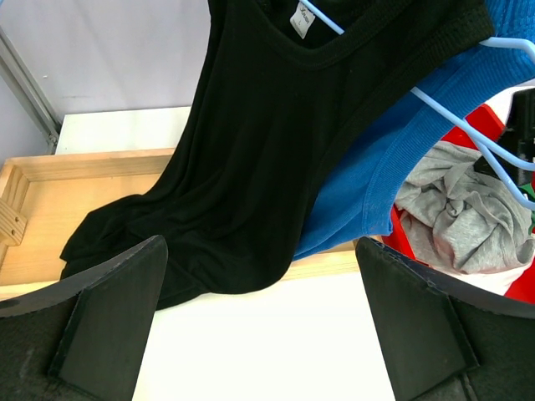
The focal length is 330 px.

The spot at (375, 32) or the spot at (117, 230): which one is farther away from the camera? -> spot at (117, 230)
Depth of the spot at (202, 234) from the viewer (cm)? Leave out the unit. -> 44.8
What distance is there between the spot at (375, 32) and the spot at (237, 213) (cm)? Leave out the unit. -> 25.9
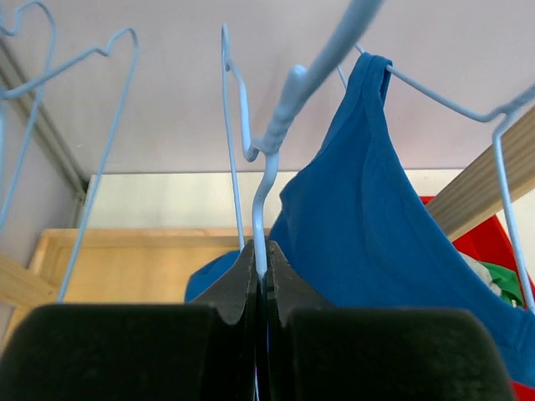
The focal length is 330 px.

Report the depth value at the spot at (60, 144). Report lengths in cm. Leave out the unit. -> 60.2
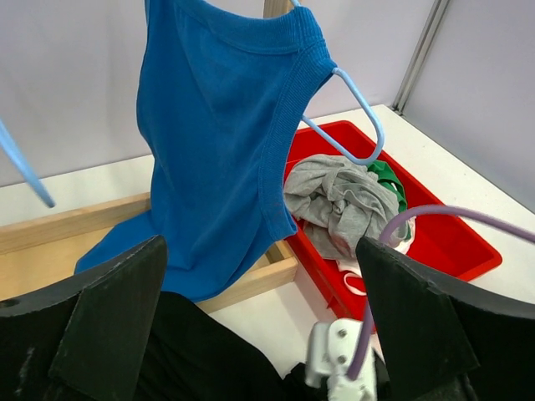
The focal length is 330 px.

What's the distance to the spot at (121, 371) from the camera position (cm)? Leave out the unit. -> 10.2
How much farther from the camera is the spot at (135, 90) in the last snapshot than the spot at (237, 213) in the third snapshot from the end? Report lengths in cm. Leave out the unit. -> 22.6
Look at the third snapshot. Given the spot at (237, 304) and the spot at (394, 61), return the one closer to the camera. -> spot at (237, 304)
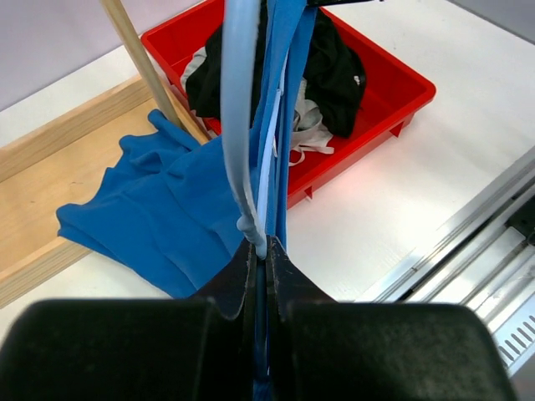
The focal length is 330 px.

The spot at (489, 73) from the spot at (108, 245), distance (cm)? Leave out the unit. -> 68.0
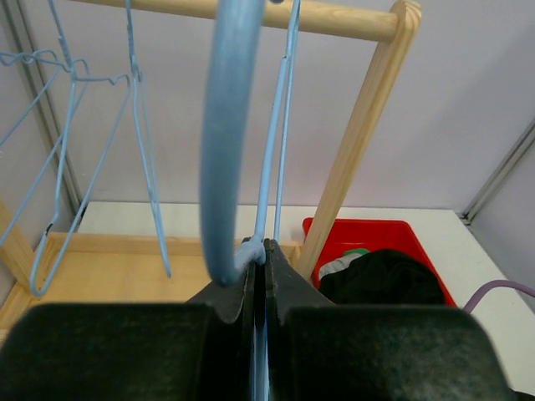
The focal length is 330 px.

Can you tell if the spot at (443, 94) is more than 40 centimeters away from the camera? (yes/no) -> yes
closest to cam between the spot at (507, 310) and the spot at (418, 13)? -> spot at (418, 13)
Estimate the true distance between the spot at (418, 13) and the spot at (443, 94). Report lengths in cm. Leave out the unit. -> 53.0
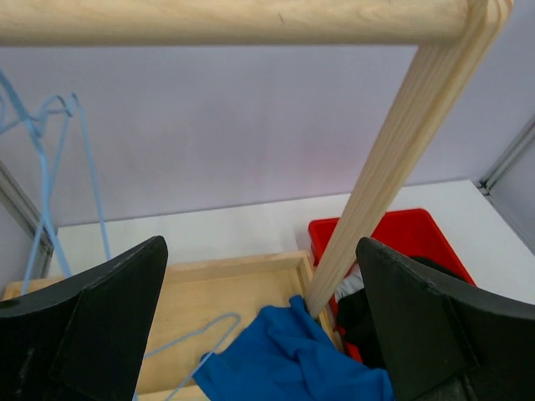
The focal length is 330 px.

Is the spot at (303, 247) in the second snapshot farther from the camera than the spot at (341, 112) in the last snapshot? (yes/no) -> no
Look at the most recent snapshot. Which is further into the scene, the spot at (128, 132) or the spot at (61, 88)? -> spot at (128, 132)
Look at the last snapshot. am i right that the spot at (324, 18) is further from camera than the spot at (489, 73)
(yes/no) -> no
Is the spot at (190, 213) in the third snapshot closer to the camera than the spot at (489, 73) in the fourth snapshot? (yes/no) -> yes
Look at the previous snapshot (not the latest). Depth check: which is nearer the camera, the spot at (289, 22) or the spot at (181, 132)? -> spot at (289, 22)
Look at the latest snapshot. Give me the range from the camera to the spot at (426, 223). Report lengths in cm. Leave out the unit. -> 74.4
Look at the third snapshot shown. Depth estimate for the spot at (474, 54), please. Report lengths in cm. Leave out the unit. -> 80.6
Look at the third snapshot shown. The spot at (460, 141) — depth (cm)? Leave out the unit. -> 89.8
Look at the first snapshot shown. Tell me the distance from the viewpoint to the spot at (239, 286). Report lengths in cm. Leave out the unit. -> 42.4
